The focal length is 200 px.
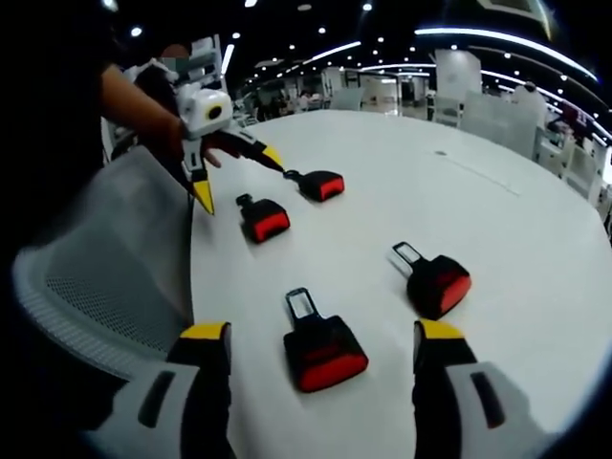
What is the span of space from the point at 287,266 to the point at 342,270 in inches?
2.33

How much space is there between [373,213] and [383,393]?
0.217 meters

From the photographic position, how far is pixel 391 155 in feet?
1.472

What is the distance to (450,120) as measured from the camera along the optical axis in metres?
2.108

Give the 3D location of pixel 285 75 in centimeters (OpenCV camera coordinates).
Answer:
(-91.6, -511.5, 492.5)

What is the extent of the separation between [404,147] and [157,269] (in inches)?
24.51

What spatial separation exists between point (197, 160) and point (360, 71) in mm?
6897

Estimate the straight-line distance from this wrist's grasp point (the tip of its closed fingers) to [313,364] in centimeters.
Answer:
2.7

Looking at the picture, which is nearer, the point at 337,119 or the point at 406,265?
the point at 406,265

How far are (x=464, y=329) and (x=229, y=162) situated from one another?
707 millimetres

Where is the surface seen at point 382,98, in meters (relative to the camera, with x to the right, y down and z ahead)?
(2.063, -4.139, 4.835)

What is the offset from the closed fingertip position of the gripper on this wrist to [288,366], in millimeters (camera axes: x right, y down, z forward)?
(-24, 40, 4)

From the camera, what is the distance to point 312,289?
18.6cm

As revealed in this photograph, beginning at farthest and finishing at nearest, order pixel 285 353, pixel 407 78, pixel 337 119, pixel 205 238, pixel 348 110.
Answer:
1. pixel 407 78
2. pixel 348 110
3. pixel 337 119
4. pixel 205 238
5. pixel 285 353

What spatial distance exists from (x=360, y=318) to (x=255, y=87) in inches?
277.10

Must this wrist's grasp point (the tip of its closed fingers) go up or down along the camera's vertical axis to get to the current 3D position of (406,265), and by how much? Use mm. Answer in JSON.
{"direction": "up", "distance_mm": 30}

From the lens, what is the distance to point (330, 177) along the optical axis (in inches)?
11.84

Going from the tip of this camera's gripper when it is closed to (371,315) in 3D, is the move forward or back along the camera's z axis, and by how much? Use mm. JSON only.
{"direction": "forward", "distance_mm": 30}

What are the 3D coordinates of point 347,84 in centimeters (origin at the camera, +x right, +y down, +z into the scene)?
(105.9, -472.5, 500.6)

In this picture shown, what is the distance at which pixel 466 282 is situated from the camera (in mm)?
131

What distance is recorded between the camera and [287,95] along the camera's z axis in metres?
5.213

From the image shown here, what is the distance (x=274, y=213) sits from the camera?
0.792 ft

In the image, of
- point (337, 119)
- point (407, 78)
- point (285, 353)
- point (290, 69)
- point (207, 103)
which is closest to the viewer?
point (285, 353)

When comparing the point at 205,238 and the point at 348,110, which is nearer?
the point at 205,238

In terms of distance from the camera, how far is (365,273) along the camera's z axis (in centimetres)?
19.1

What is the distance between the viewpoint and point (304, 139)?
2.223ft

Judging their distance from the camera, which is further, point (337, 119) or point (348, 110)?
point (348, 110)
